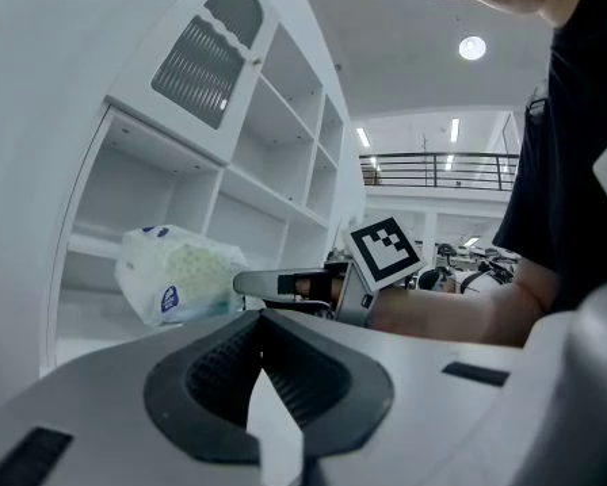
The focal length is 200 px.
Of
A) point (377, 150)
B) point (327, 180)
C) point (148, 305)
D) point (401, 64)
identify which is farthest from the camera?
point (377, 150)

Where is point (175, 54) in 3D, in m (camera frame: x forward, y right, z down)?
(0.250, -0.243, -0.381)

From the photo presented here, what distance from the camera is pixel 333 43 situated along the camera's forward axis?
10.914 ft

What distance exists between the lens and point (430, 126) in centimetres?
465.9

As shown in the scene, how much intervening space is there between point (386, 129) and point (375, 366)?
6.39 m

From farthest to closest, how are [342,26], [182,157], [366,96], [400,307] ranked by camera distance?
1. [366,96]
2. [342,26]
3. [182,157]
4. [400,307]

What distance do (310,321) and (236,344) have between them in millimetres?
39

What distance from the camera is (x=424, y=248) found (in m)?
3.94

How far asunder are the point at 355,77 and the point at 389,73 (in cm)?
82.9

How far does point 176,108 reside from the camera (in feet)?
0.95

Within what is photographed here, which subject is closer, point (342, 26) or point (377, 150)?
point (342, 26)

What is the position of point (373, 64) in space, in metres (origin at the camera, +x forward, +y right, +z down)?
(3.695, 1.870, -3.989)

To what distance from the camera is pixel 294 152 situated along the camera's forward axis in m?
0.84

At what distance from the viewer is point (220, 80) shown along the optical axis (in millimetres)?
360

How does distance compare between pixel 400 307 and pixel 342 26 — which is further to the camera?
pixel 342 26

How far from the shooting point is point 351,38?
3158 mm

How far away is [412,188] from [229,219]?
4.18 meters

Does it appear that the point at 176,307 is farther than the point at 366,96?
No

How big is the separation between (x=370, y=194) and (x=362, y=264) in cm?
442.1

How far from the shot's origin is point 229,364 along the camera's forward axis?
0.269 ft

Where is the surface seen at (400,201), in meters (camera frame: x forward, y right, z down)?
(4.144, 2.020, -0.804)

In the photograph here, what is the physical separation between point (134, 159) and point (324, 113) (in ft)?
3.21

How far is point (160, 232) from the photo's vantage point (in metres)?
0.17
